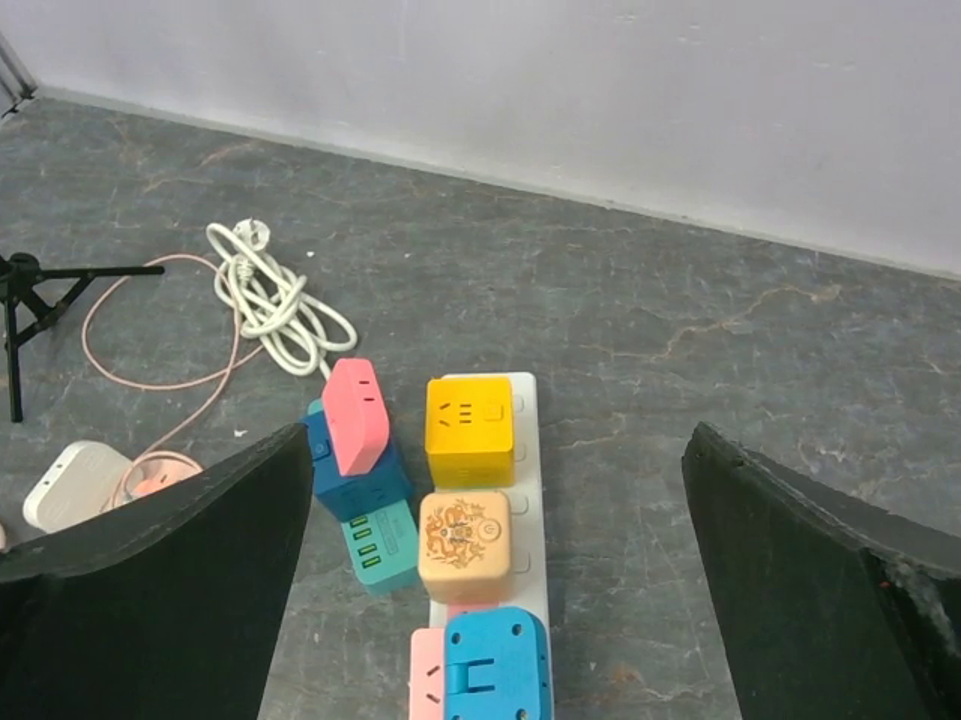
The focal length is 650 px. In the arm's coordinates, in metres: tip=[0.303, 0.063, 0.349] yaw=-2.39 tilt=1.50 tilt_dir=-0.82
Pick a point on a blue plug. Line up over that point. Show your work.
Blue plug: at (496, 668)
Where the gripper would land: (509, 643)
Error right in the image ≈ -0.007 m
Error up in the image ≈ -0.012 m
Image right, in the arm's axes = (cos(yaw), sin(yaw)) = (cos(-2.39), sin(-2.39)) = (-0.731, -0.683)
Image up, in the arm's axes = (-sin(yaw), cos(yaw)) = (0.683, -0.731)
Move = error right · image right + error up · image up = -0.007 · (-0.731, -0.683) + (-0.012) · (0.683, -0.731) = (-0.003, 0.014) m
New position = tip + move = (0.303, 0.063) + (-0.003, 0.014) = (0.300, 0.077) m
Length of the move = √((-0.003)² + 0.014²) = 0.014 m
Already lined up (within 0.02 m)? 0.014 < 0.02, so yes
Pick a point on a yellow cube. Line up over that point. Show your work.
Yellow cube: at (470, 431)
Where the gripper would land: (509, 643)
Error right in the image ≈ -0.026 m
Error up in the image ≈ 0.139 m
Image right, in the arm's axes = (cos(yaw), sin(yaw)) = (cos(-2.39), sin(-2.39)) = (-0.731, -0.683)
Image up, in the arm's axes = (-sin(yaw), cos(yaw)) = (0.683, -0.731)
Move = error right · image right + error up · image up = -0.026 · (-0.731, -0.683) + 0.139 · (0.683, -0.731) = (0.114, -0.084) m
New position = tip + move = (0.303, 0.063) + (0.114, -0.084) = (0.417, -0.021) m
Length of the move = √(0.114² + (-0.084)²) = 0.142 m
Already lined up (within 0.02 m)? 0.142 ≥ 0.02, so no
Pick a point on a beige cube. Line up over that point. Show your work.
Beige cube: at (464, 545)
Where the gripper would land: (509, 643)
Error right in the image ≈ -0.028 m
Error up in the image ≈ 0.061 m
Image right, in the arm's axes = (cos(yaw), sin(yaw)) = (cos(-2.39), sin(-2.39)) = (-0.731, -0.683)
Image up, in the arm's axes = (-sin(yaw), cos(yaw)) = (0.683, -0.731)
Move = error right · image right + error up · image up = -0.028 · (-0.731, -0.683) + 0.061 · (0.683, -0.731) = (0.062, -0.025) m
New position = tip + move = (0.303, 0.063) + (0.062, -0.025) = (0.365, 0.038) m
Length of the move = √(0.062² + (-0.025)²) = 0.067 m
Already lined up (within 0.02 m)? 0.067 ≥ 0.02, so no
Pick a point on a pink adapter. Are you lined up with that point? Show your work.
Pink adapter: at (355, 416)
Where the gripper would land: (509, 643)
Error right in the image ≈ -0.091 m
Error up in the image ≈ 0.124 m
Image right, in the arm's axes = (cos(yaw), sin(yaw)) = (cos(-2.39), sin(-2.39)) = (-0.731, -0.683)
Image up, in the arm's axes = (-sin(yaw), cos(yaw)) = (0.683, -0.731)
Move = error right · image right + error up · image up = -0.091 · (-0.731, -0.683) + 0.124 · (0.683, -0.731) = (0.151, -0.028) m
New position = tip + move = (0.303, 0.063) + (0.151, -0.028) = (0.454, 0.035) m
Length of the move = √(0.151² + (-0.028)²) = 0.154 m
Lined up (within 0.02 m)? 0.154 ≥ 0.02, so no
